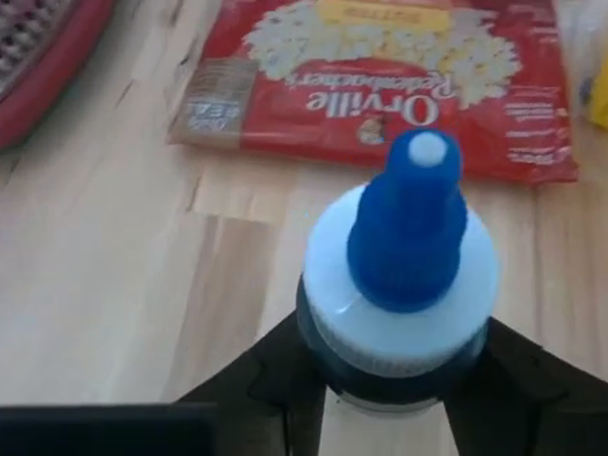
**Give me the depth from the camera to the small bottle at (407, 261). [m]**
0.047 m or so.

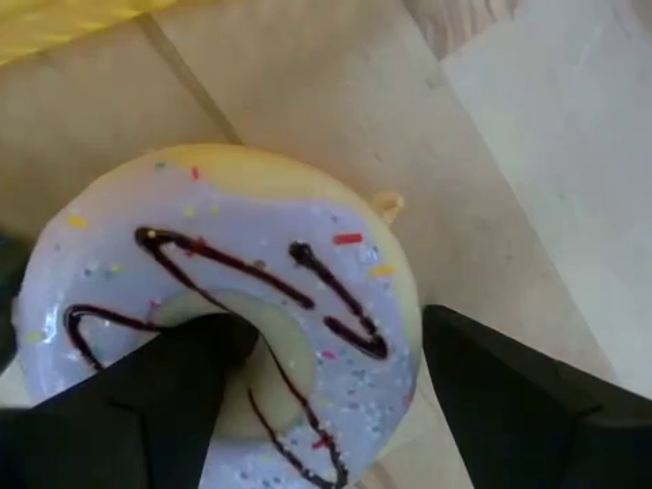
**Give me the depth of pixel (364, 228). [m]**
0.081 m or so.

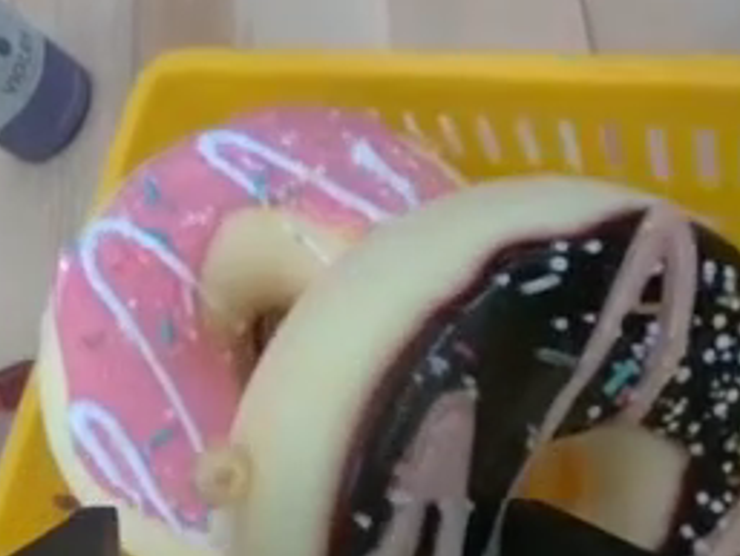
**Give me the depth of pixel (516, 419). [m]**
0.104 m or so.

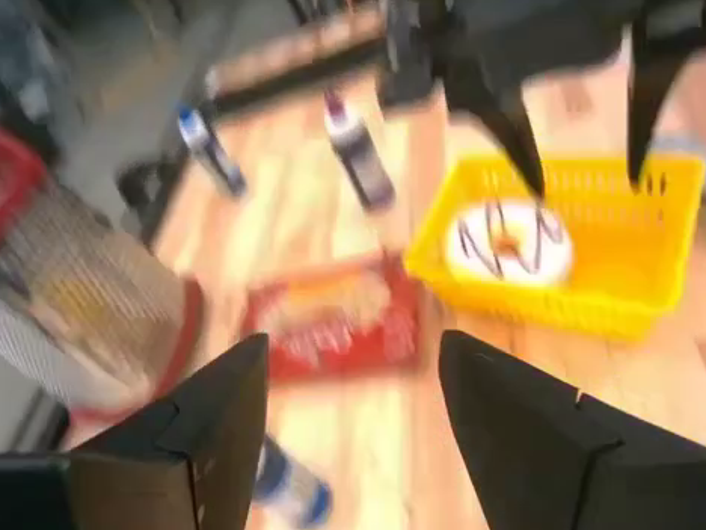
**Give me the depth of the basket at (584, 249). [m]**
0.356 m or so.

